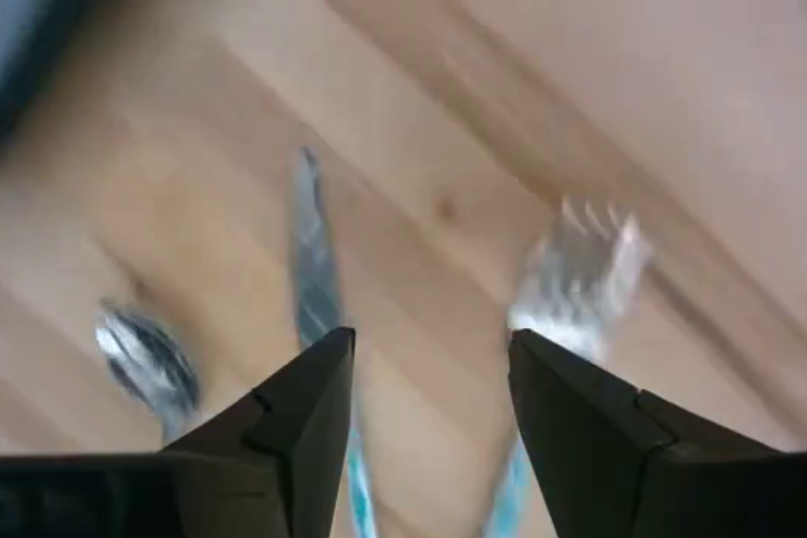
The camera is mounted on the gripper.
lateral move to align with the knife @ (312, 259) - Left 3.9 centimeters
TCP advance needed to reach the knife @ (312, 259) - 6.7 centimeters
